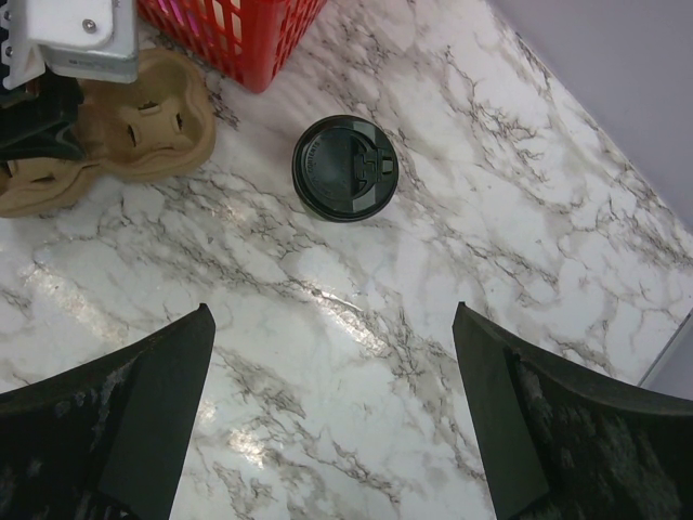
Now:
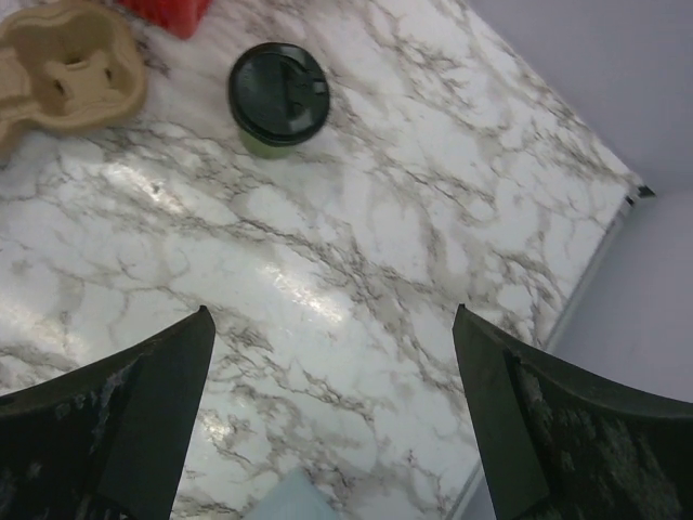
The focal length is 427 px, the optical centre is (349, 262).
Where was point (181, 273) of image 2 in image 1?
[223, 327]
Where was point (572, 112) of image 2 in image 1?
[654, 192]
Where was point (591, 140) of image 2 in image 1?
[673, 225]
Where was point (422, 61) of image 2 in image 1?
[497, 128]
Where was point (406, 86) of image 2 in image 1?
[476, 153]
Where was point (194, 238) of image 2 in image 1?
[240, 293]
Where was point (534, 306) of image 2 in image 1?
hidden
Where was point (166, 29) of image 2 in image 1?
[240, 83]
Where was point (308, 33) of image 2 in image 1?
[381, 93]
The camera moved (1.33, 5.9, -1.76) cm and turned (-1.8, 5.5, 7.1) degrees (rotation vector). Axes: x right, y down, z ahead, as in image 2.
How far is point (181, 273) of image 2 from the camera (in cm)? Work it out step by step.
In image 1: (223, 327)
Lens distortion: small
With the camera's turn undone = (223, 327) rotated by (1.8, -5.5, -7.1) degrees = (186, 333)
Shift in y = 333 - 273 = 60 px
Pixels from centre = 333 - 262 = 71 px
Depth = (focal length * move down - pixels from centre * move ahead) / shift = (427 * 5.9 - 71 * (-1.76)) / 60 = (2519.3 - (-124.96)) / 60 = 2644.26 / 60 = 44.1 cm
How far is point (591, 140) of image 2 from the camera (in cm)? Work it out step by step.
In image 1: (673, 225)
Lens distortion: small
With the camera's turn undone = (673, 225) rotated by (1.8, -5.5, -7.1) degrees = (607, 179)
Shift in y = 179 - 140 = 39 px
Pixels from centre = 179 - 262 = -83 px
Depth = (focal length * move down - pixels from centre * move ahead) / shift = (427 * 5.9 - (-83) * (-1.76)) / 39 = (2519.3 - 146.08) / 39 = 2373.22 / 39 = 60.9 cm
